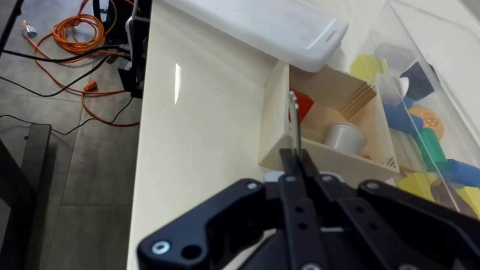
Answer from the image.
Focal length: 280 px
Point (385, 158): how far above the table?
5.6 cm
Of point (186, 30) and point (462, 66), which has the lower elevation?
Point (186, 30)
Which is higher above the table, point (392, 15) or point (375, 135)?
Point (392, 15)
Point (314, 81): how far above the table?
3.8 cm
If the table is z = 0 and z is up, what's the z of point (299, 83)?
3.0 cm
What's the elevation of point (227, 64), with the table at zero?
0.0 cm
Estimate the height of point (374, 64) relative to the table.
4.5 cm
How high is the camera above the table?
24.4 cm
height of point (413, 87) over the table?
8.4 cm
